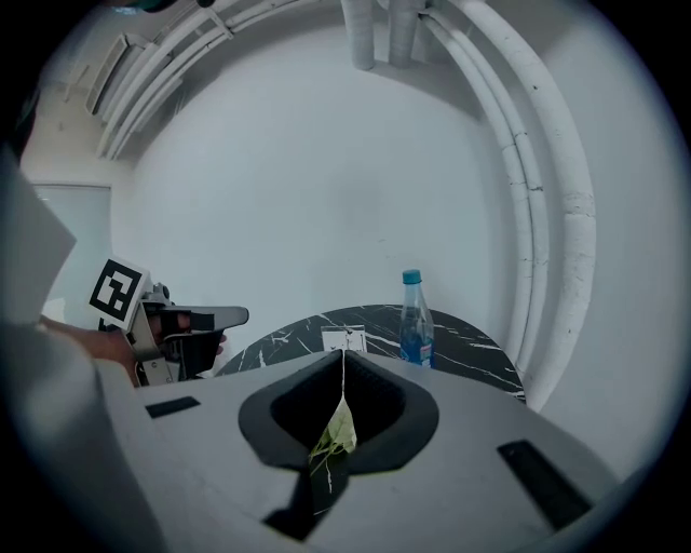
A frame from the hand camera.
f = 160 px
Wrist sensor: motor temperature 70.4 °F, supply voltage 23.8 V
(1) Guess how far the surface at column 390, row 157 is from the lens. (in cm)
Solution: roughly 61.1 cm
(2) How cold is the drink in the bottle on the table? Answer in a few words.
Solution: I can't tell from the photo.
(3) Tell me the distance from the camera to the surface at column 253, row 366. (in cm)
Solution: roughly 42.0 cm
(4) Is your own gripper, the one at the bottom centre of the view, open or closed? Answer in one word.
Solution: Closed
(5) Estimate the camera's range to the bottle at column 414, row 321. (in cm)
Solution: roughly 26.2 cm
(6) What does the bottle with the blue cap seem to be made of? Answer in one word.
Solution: Plastic
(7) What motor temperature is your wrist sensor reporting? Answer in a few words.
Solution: 70.4 °F
